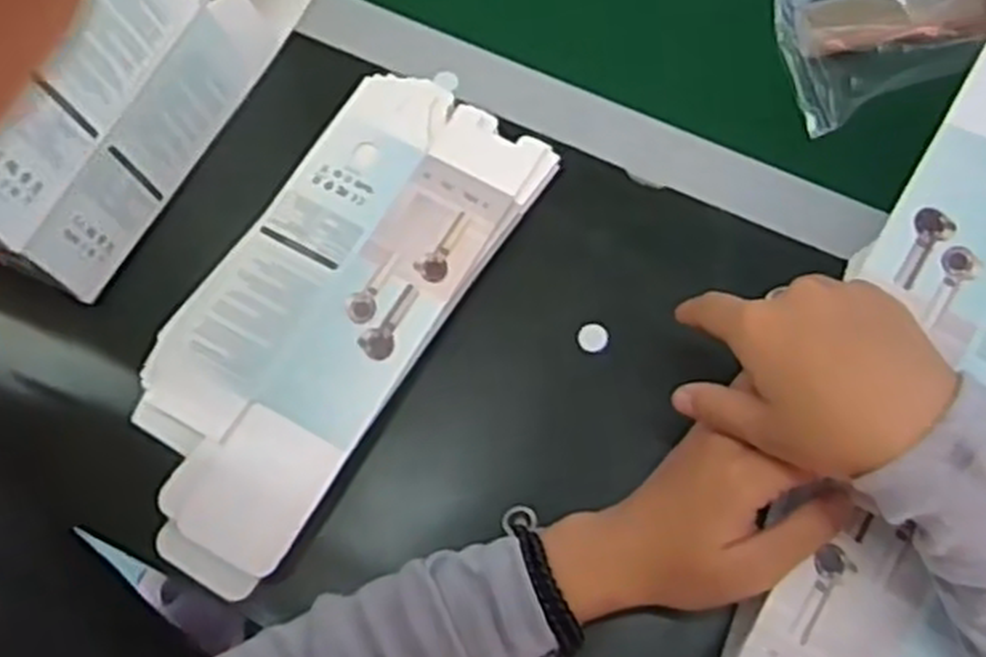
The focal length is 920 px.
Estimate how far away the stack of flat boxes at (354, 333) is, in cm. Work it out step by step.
Edges: (475, 107), (160, 556)
Actual span ≈ 29.0 cm
Apparent span = √((475 − 160)² + (556 − 107)²) = 548 px
Depth = focal length × actual span / apparent span = 920 × 29.0 / 548 = 48.7 cm
